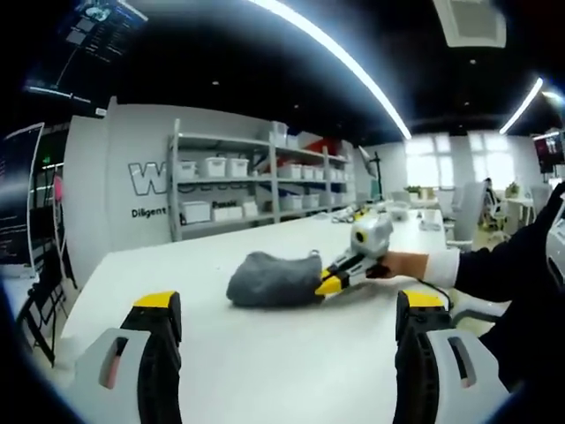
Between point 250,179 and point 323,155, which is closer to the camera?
point 250,179

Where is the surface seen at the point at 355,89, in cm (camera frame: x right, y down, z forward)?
(139.3, -245.4, 299.6)

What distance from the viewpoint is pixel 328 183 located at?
398.9cm

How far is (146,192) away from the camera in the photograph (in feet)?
6.710

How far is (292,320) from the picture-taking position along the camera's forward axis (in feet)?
0.975

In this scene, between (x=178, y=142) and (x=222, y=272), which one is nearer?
(x=222, y=272)

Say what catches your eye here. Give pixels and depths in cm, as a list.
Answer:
- grey folded towel (267,279): 34.5 cm
- white table (266,372): 17.4 cm

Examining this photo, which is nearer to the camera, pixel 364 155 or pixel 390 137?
pixel 364 155

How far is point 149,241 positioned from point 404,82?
511.4cm

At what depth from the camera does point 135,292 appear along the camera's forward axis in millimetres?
350

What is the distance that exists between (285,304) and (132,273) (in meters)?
0.560

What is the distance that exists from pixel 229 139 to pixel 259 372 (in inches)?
99.72

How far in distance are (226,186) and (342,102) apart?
10.137 feet

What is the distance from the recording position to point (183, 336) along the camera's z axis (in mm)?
230

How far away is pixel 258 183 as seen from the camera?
3.279 meters

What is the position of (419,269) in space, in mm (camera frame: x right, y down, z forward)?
(306, 133, 334)

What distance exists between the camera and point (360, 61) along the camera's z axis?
6.931ft

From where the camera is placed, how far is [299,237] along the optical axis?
0.994 meters
